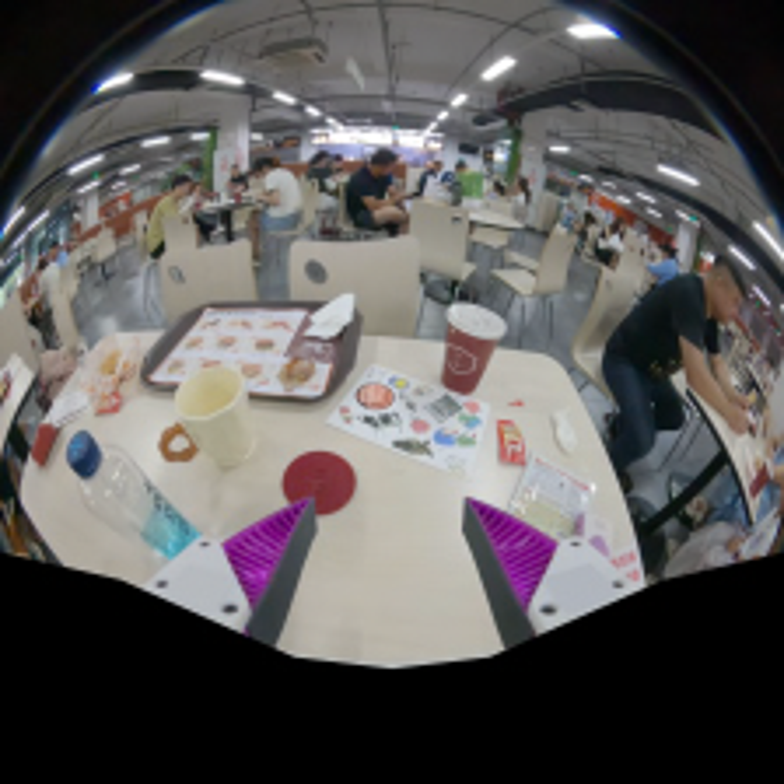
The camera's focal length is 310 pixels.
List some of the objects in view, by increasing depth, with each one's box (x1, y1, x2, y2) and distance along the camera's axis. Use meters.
- clear plastic packet: [508, 455, 595, 539], 0.349 m
- red round coaster: [284, 452, 357, 514], 0.353 m
- dark red paper cup: [441, 304, 508, 396], 0.402 m
- red snack packet: [497, 420, 525, 466], 0.416 m
- sticker sheet: [329, 364, 490, 476], 0.433 m
- brown serving tray: [140, 301, 364, 402], 0.513 m
- sticker sheet: [150, 308, 336, 399], 0.535 m
- crumpled white napkin: [304, 294, 357, 340], 0.565 m
- beige chair: [158, 238, 259, 322], 0.724 m
- beige chair: [290, 234, 420, 340], 0.767 m
- beige chair: [570, 266, 634, 399], 1.063 m
- beige chair: [504, 224, 578, 273], 1.506 m
- beige chair: [410, 200, 476, 284], 1.547 m
- beige chair: [164, 217, 200, 252], 1.578 m
- beige chair: [494, 231, 578, 340], 1.623 m

